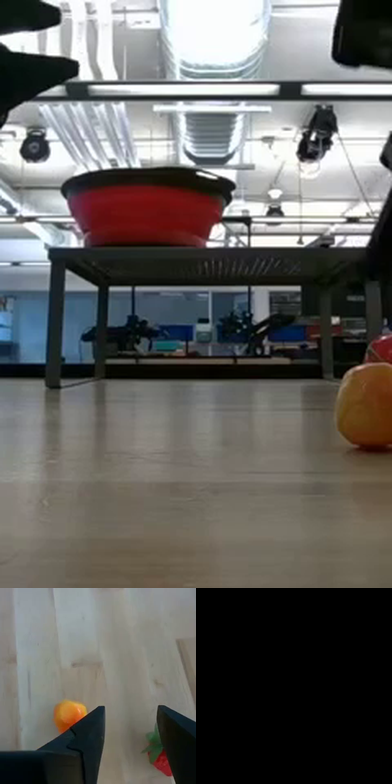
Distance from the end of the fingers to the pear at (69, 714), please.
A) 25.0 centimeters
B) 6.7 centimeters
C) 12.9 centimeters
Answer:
B
